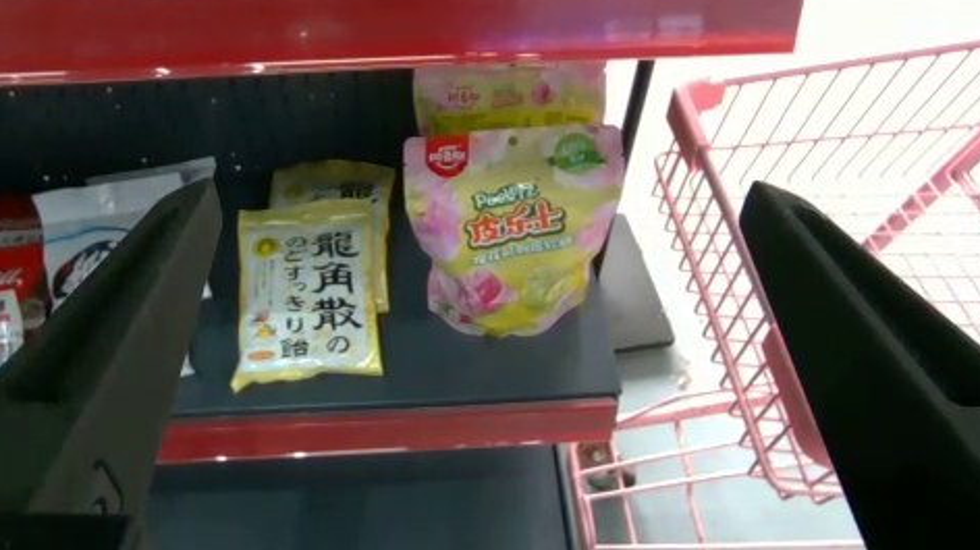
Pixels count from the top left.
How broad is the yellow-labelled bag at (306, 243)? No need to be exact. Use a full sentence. The width across the yellow-labelled bag at (306, 243) works out to 12 cm.
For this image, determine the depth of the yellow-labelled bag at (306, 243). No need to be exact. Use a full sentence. The depth of the yellow-labelled bag at (306, 243) is 65 cm.
